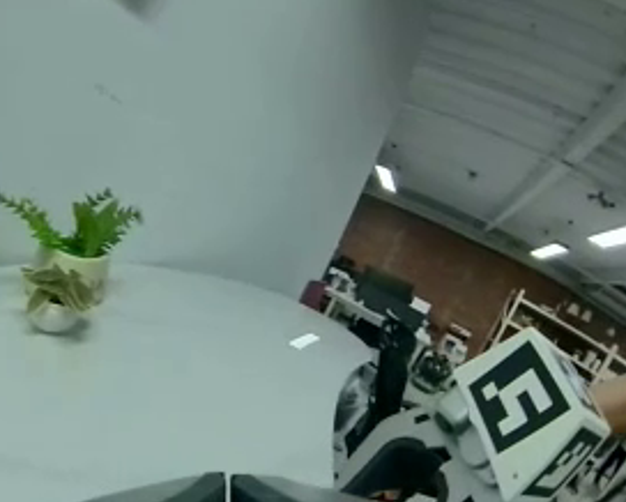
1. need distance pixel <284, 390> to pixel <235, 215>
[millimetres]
About 697 mm
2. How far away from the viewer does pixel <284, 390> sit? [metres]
About 0.492 m
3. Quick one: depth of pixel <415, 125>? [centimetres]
About 407.6 cm
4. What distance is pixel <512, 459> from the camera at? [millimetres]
About 168 mm
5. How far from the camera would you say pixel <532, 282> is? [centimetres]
About 557.9 cm
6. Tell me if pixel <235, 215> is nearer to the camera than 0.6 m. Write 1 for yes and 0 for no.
0
